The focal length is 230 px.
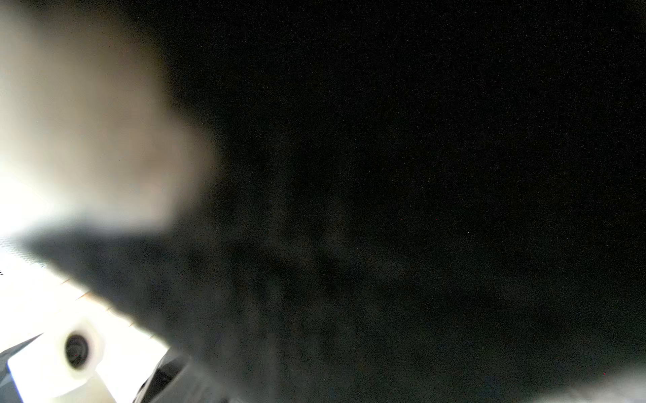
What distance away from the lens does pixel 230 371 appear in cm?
4.5

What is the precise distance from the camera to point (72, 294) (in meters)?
0.122

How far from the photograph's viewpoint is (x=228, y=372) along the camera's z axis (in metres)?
0.045

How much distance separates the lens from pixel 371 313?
0.047 metres

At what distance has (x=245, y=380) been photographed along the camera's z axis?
0.045 m

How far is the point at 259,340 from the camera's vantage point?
45 millimetres

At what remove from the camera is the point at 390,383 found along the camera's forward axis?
4.7cm

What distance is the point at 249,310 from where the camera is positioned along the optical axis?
4.5 centimetres

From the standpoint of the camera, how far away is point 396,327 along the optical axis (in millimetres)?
48
